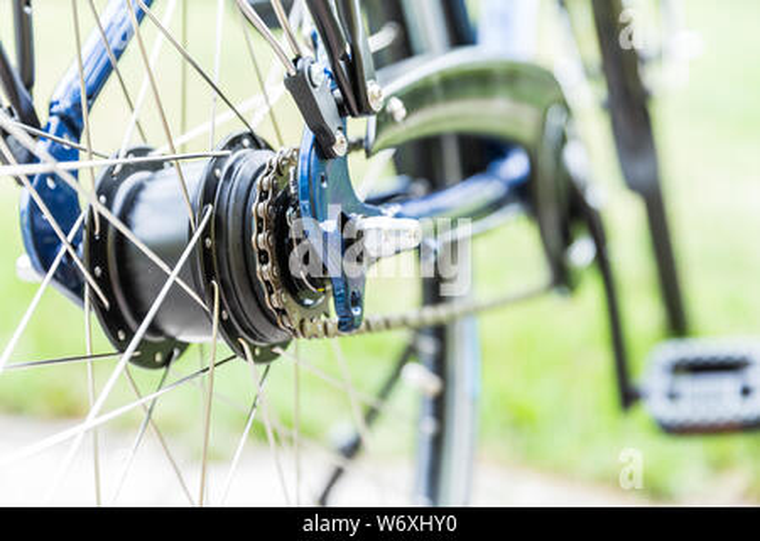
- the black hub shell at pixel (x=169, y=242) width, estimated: 0.09 meters
